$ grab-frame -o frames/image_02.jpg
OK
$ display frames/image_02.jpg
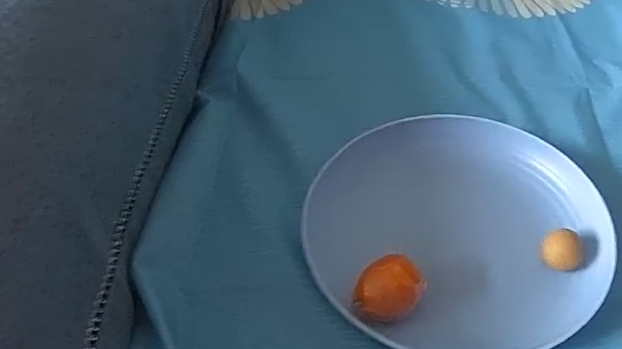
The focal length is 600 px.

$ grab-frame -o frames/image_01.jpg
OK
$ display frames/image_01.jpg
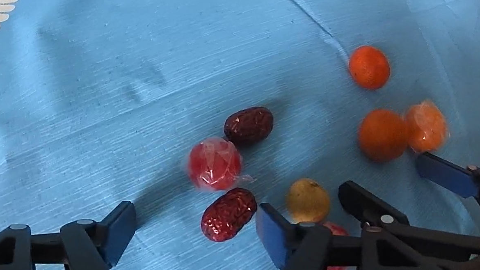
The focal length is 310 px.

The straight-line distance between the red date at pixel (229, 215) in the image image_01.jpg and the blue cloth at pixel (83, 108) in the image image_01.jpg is 4.6 inches.
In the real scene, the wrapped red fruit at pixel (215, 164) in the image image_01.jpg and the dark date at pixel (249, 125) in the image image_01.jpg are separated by 1.5 inches, point to point.
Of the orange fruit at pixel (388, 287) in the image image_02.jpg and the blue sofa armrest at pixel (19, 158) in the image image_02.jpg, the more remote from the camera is the orange fruit.
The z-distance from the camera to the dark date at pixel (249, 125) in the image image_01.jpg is 7.1 inches.
